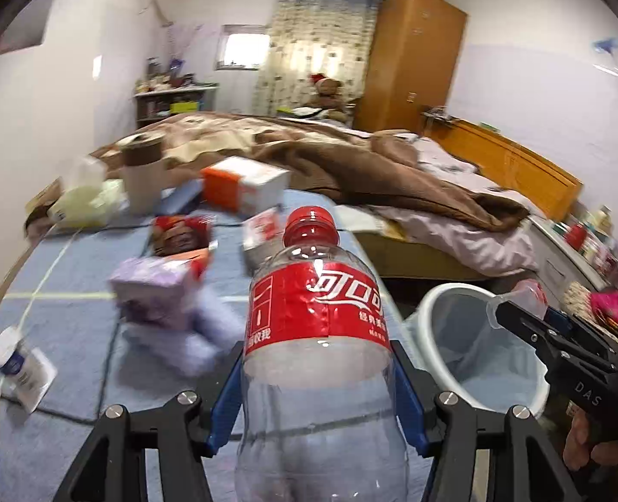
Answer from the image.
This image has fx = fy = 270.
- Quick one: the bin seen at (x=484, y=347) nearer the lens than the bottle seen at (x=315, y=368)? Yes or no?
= No
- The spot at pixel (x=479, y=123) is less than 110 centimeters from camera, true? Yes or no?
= No
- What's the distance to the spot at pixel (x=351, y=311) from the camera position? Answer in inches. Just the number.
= 3.7
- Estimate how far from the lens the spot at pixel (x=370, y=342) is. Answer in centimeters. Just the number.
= 9.0
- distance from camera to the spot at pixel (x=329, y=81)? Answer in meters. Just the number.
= 2.216
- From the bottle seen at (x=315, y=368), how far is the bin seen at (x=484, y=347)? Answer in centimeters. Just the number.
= 44.0
